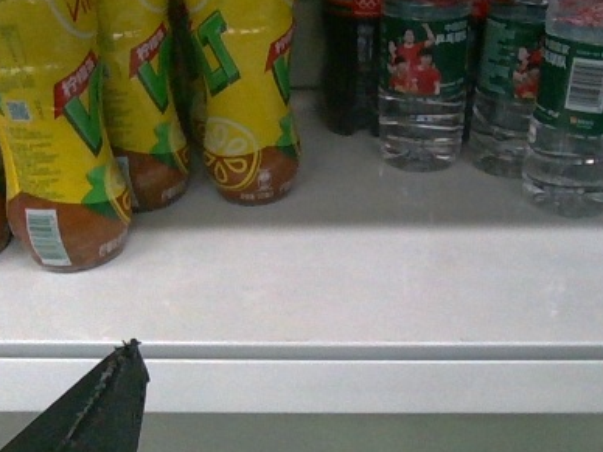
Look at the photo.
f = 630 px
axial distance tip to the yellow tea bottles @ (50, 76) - 22.4 cm
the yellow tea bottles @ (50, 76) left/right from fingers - 14.9 cm to the left
